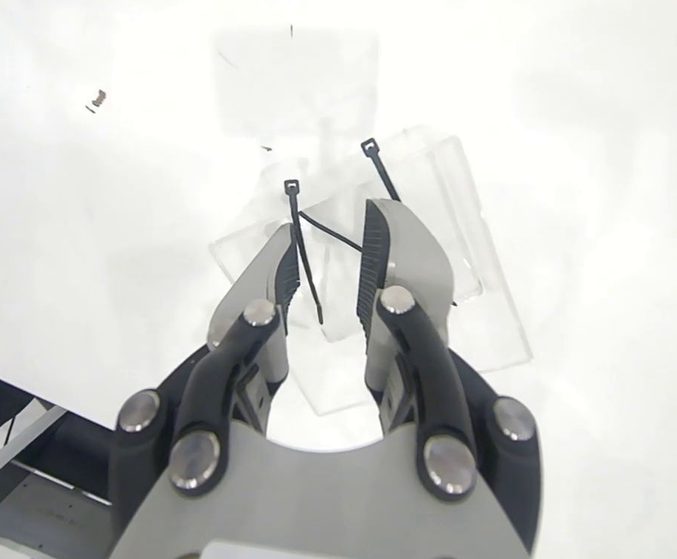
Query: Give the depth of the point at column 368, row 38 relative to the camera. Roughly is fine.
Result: about 116 mm
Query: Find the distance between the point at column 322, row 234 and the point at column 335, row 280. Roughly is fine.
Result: about 26 mm
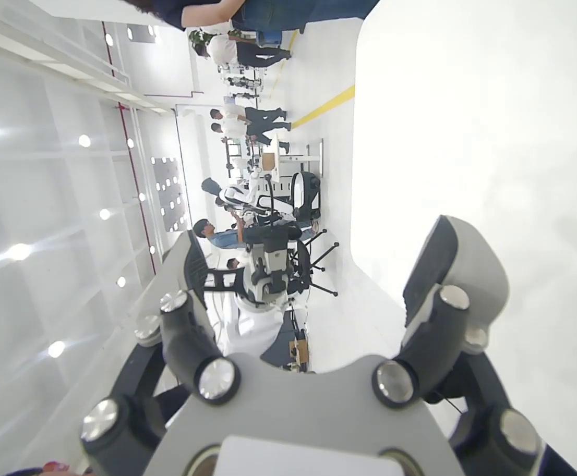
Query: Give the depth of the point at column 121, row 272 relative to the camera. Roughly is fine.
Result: about 5094 mm
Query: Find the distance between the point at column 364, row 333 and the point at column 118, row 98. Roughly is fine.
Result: about 6585 mm
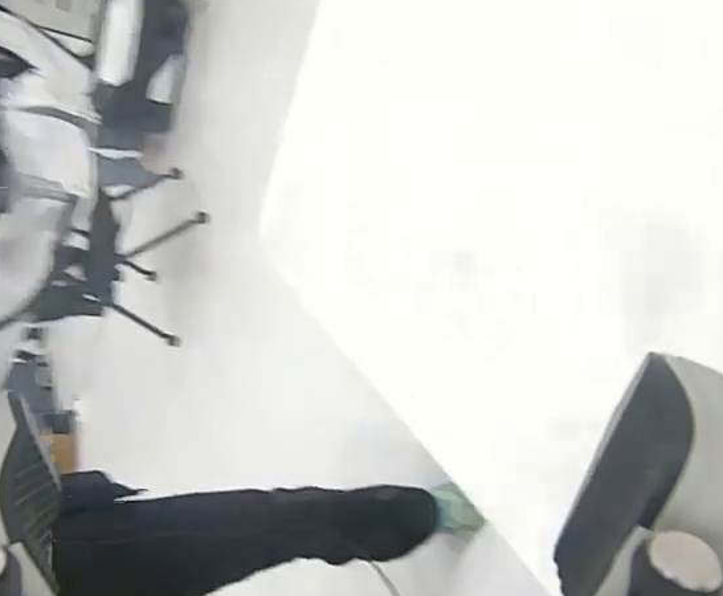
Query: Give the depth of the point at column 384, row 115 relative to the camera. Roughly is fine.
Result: about 464 mm
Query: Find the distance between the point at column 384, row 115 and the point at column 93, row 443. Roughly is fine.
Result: about 4097 mm
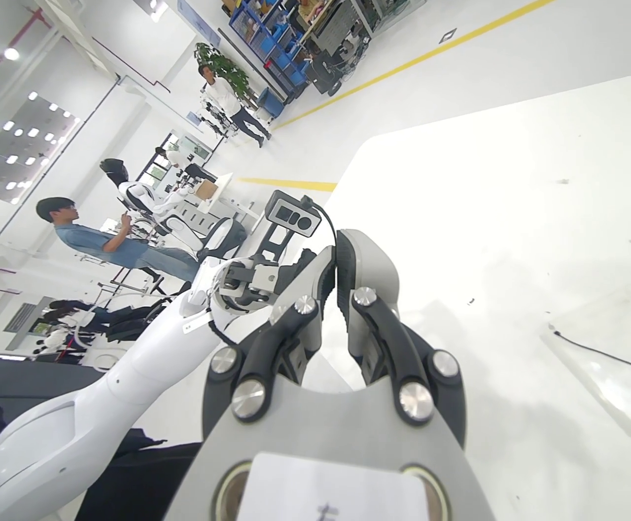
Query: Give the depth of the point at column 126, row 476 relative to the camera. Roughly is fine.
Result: about 501 mm
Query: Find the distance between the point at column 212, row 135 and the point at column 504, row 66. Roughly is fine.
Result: about 5926 mm
